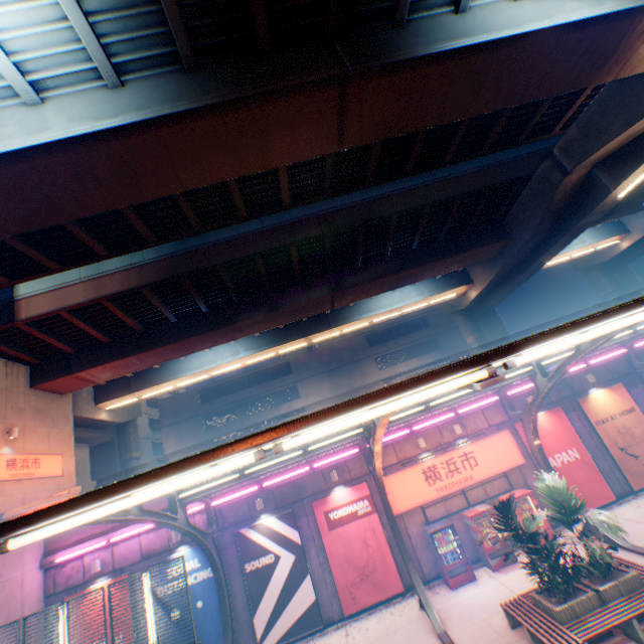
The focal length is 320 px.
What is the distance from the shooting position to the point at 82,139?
22.7 ft

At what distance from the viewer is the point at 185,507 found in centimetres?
1138

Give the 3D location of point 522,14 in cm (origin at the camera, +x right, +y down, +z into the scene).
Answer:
(522, -799, 837)

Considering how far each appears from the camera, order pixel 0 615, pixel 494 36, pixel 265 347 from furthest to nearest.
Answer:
pixel 265 347 > pixel 0 615 > pixel 494 36

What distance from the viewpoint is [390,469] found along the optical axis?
15141 mm

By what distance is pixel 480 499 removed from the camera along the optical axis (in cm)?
1460

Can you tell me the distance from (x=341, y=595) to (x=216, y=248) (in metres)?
15.8

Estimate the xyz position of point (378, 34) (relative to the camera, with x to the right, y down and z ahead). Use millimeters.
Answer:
(1428, -7214, 8086)

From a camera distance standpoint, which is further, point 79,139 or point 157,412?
point 157,412

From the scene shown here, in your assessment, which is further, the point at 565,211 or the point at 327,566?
the point at 565,211

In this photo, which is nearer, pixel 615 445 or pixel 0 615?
pixel 0 615

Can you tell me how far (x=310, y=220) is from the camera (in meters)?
15.5

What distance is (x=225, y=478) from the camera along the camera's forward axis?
36.8 feet

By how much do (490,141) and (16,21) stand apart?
48.5 feet

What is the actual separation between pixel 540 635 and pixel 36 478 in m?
19.7

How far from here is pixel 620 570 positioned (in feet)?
28.9

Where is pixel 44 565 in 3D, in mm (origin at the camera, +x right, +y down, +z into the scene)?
(-11798, 10342, 13703)

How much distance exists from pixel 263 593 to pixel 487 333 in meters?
23.9

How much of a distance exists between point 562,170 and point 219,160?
52.2ft

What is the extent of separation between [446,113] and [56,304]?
16.7 meters

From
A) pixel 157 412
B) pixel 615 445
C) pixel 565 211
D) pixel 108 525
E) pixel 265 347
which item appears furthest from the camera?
pixel 157 412

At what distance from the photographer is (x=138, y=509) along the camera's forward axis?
8766 mm

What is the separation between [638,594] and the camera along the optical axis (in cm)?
807
